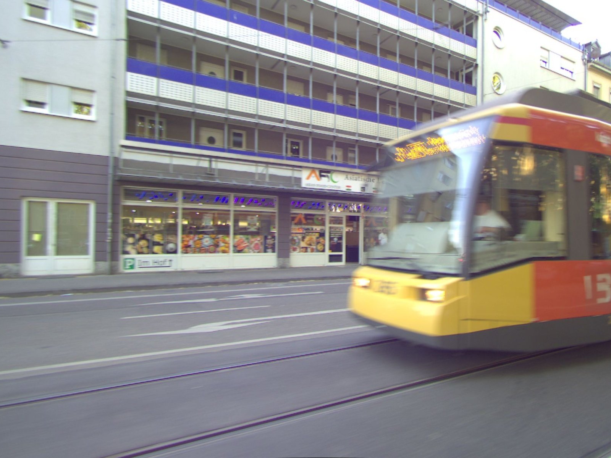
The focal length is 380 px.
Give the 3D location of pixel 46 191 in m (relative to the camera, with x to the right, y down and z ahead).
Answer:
(-8.25, -1.16, 12.42)

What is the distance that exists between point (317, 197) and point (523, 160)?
1212 cm

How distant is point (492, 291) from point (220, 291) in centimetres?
872

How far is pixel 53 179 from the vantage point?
1249 cm

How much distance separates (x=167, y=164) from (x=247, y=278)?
5022 millimetres

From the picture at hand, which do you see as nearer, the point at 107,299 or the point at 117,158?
the point at 107,299

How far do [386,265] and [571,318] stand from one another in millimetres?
2282

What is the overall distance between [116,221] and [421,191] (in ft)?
38.0

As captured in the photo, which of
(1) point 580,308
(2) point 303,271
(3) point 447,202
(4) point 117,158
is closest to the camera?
(1) point 580,308

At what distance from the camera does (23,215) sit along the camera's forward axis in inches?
482

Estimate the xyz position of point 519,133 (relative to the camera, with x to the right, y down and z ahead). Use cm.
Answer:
(242, -103, 414)

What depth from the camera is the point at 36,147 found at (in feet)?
40.4

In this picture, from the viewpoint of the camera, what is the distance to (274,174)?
16.1 metres

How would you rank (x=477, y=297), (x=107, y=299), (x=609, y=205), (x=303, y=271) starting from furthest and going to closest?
(x=303, y=271) > (x=107, y=299) > (x=609, y=205) > (x=477, y=297)

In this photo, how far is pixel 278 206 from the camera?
16.1 m

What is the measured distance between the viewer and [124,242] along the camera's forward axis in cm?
1350

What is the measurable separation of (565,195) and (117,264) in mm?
13322

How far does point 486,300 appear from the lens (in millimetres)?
3968

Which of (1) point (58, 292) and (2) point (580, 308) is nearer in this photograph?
(2) point (580, 308)

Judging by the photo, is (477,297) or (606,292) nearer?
(477,297)

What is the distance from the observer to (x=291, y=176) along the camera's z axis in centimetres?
1628

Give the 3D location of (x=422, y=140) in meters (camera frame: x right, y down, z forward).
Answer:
(1.66, -1.20, 5.25)

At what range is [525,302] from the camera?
13.3 ft
